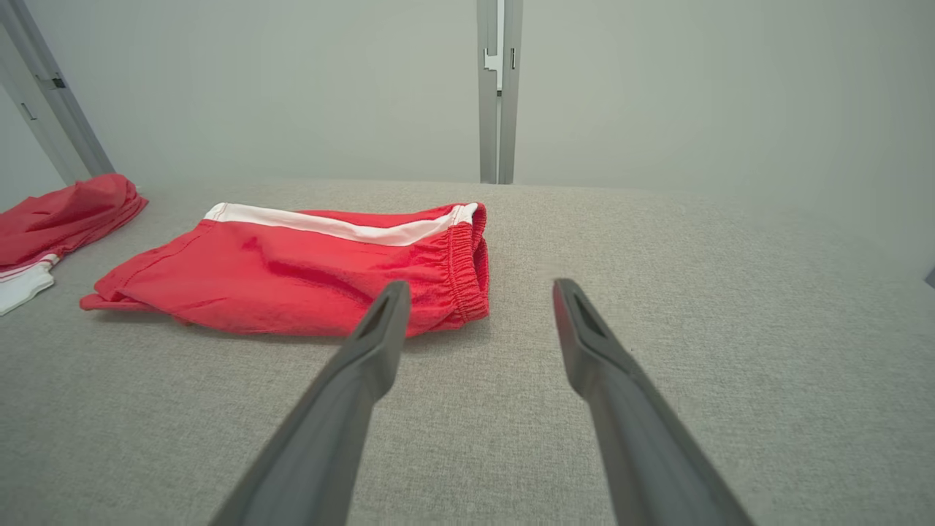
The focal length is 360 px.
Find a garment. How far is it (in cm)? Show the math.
Position in the image: (292, 271)
Endpoints: (112, 269), (489, 269)
Span in pixels = 489 - 112 = 377 px
Actual span ~ 31.5 cm
Depth = focal length * actual span / span in pixels = 360 * 31.5 / 377 = 30.1 cm
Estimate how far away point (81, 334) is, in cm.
27.4
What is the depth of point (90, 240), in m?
0.38
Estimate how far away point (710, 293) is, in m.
0.29
